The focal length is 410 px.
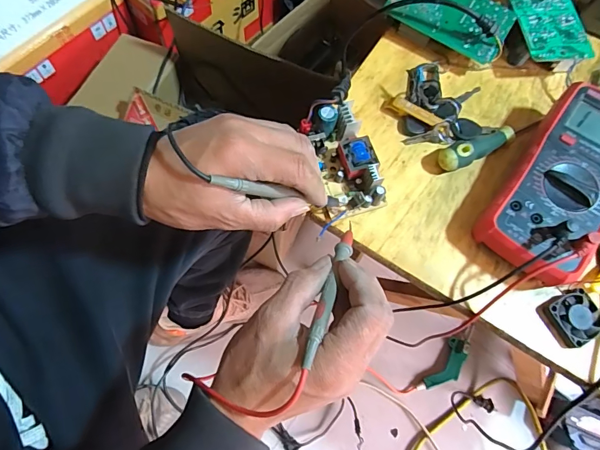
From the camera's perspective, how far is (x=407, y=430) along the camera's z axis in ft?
2.649

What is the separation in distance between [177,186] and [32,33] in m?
0.687

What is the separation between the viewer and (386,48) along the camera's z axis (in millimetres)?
442

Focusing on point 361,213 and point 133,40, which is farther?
point 133,40

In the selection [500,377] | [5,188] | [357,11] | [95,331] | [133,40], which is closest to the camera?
[5,188]

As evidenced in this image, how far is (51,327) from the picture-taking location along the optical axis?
0.373m

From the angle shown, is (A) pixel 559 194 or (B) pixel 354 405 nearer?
(A) pixel 559 194

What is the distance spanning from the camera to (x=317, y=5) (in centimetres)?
96.7

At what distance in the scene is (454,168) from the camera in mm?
378

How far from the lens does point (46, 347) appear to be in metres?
0.370

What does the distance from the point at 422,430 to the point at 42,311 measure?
720 millimetres

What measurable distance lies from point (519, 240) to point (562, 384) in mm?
664

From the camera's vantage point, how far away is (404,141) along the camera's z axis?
40.1cm

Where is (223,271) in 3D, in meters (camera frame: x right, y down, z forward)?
(-0.120, 0.073, 0.637)

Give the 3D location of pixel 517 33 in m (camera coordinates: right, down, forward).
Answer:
(0.229, -0.202, 0.431)

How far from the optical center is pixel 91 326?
0.382 m

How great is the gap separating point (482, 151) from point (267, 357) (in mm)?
275

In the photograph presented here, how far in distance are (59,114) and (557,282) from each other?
402 millimetres

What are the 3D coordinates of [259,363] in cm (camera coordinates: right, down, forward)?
(-2.6, 8.8, 26.1)

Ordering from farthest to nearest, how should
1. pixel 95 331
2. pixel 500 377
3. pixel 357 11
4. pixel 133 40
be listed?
pixel 357 11 > pixel 500 377 > pixel 133 40 > pixel 95 331

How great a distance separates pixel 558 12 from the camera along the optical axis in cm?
43.1

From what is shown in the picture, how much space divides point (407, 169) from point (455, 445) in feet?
2.175

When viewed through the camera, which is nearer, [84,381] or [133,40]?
[84,381]
